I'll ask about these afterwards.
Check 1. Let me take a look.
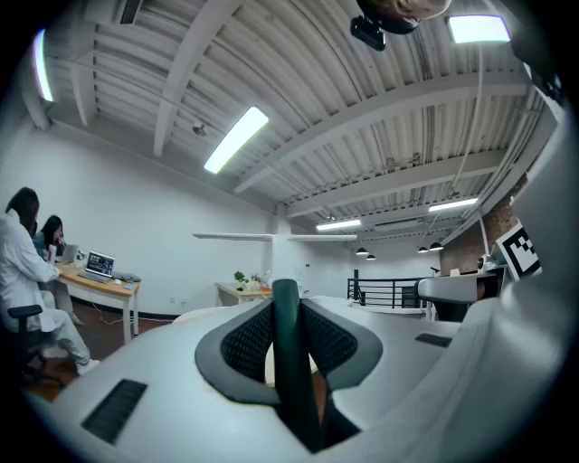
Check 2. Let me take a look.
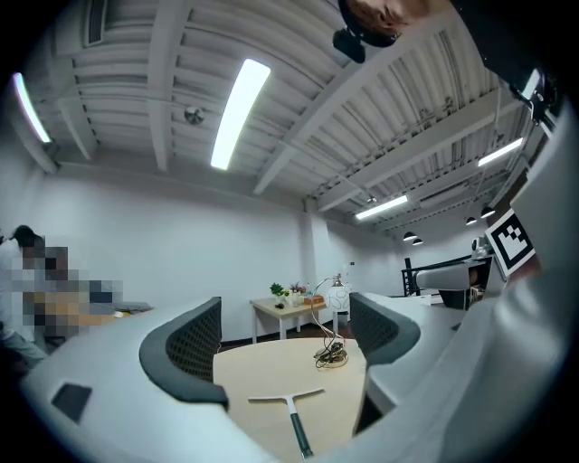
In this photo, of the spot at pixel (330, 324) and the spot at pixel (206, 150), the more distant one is the spot at pixel (330, 324).
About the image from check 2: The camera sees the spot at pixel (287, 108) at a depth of 1.33 meters.
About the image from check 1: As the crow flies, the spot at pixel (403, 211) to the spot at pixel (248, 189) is 4.51 meters.
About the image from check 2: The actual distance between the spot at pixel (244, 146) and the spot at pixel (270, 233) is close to 1.63 meters.
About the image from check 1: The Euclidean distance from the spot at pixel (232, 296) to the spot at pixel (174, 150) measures 3.08 meters.
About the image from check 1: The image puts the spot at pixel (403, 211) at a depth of 3.43 meters.
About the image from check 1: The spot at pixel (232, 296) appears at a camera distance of 2.56 meters.
